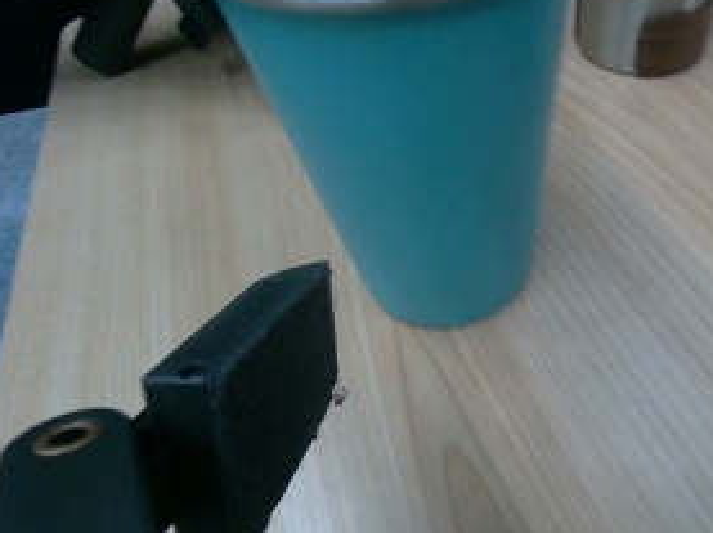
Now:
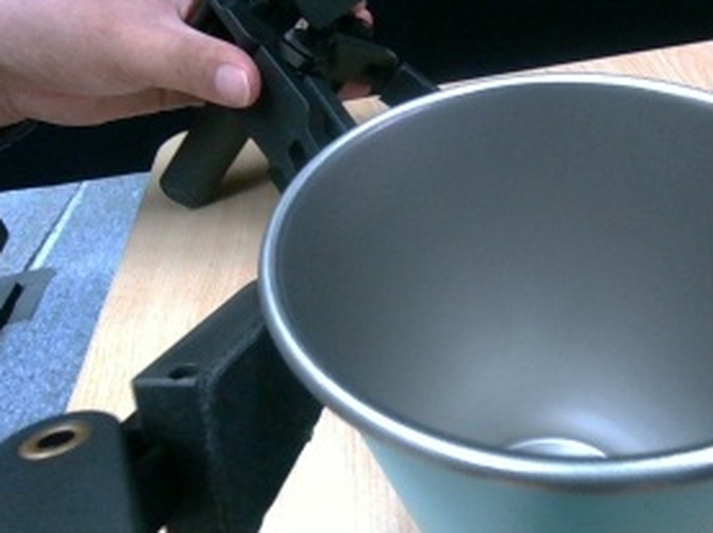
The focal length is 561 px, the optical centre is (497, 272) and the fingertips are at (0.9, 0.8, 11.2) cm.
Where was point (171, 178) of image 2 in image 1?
[83, 45]
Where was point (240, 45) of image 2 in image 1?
out of view
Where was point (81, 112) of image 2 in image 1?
out of view
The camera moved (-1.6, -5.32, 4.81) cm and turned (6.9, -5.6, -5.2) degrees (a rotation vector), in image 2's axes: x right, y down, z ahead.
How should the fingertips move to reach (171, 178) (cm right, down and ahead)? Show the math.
In image 1: (83, 45)
Lens distortion: small
With the camera's turn undone = (83, 45) rotated by (-6.9, 5.6, 5.2) degrees = (193, 101)
Shift in y = 101 - 178 = -77 px
Pixels from centre = 101 - 272 = -171 px
Depth = (focal length × move down - pixels from centre × move ahead) / shift = (561 × (-5.32) - (-171) × 4.81) / (-77) = (-2984.52 - (-822.51)) / (-77) = -2162.01 / (-77) = 28.1 cm
Right of the camera ≈ -16.5 cm
Down from the camera ≈ -4.7 cm
Offset = (right, down, depth) - fingertips = (-16.5, -4.7, 28.1) - (0.9, 0.8, 11.2) = (-17.4, -5.5, 16.9) cm
Between the fingers? no
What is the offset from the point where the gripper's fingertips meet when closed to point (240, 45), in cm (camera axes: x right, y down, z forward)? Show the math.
In image 1: out of view, so can't triangulate
Estimated depth ≈ 20.7 cm
Right of the camera ≈ -9.6 cm
Down from the camera ≈ -8.5 cm
Offset = (right, down, depth) - fingertips = (-9.6, -8.5, 20.7) - (0.9, 0.8, 11.2) = (-10.5, -9.3, 9.5) cm
Between the fingers? no
